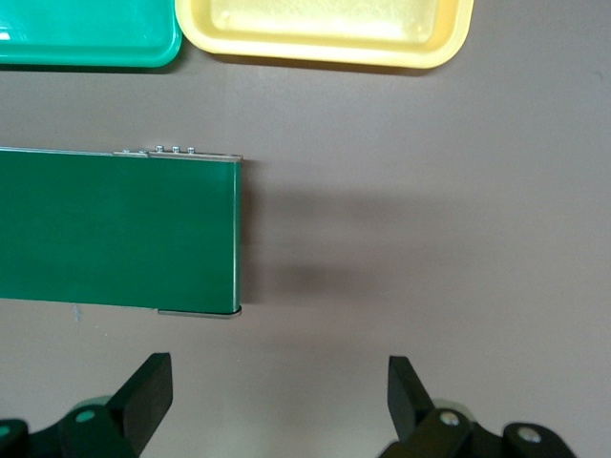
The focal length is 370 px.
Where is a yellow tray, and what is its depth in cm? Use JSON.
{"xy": [416, 33], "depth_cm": 35.4}
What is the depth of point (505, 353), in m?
0.448
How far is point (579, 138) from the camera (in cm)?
37.7
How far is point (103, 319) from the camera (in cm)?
45.3
